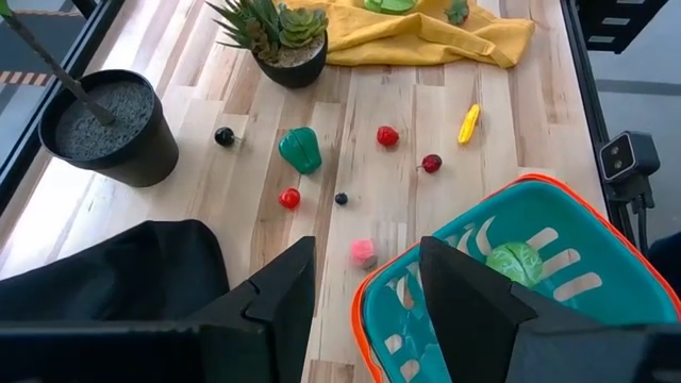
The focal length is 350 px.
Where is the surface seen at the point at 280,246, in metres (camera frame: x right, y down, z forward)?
(-0.071, 0.059, 0.393)

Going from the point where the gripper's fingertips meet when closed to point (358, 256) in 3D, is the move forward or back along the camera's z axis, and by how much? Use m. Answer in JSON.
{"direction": "forward", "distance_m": 0.250}

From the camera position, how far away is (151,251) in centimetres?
37.3

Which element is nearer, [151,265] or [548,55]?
[151,265]

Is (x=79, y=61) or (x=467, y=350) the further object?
(x=79, y=61)

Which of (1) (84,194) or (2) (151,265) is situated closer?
(2) (151,265)

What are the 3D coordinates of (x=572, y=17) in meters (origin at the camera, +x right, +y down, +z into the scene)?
(0.358, -0.275, 0.530)

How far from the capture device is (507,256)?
1.137ft

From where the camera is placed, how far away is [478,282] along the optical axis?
74mm

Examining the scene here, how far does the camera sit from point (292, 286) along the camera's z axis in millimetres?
72

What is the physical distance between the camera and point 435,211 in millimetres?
404

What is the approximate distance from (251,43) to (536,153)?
0.379 meters

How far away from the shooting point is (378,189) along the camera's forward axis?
41.8cm

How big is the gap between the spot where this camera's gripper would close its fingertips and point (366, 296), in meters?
0.180

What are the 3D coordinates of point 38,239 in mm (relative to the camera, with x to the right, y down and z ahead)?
(-360, 54, 405)

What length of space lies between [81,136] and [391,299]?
36.9 cm

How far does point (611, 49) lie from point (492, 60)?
0.464 metres

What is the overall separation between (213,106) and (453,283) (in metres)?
0.475

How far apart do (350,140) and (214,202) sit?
0.614 feet

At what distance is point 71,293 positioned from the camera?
352 mm

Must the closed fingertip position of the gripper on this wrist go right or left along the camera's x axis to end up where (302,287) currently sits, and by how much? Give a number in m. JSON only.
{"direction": "left", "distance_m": 0.020}

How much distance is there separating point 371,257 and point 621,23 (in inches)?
28.91

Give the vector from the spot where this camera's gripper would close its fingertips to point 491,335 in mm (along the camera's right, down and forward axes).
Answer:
(19, 8, -43)

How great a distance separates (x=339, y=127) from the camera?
46.0 centimetres

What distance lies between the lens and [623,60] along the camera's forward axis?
1.599 m

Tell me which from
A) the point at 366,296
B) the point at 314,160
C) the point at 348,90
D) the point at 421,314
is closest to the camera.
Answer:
the point at 366,296

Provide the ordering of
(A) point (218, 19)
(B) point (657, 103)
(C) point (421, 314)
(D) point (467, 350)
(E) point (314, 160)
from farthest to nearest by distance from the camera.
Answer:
(B) point (657, 103) > (A) point (218, 19) > (E) point (314, 160) > (C) point (421, 314) > (D) point (467, 350)
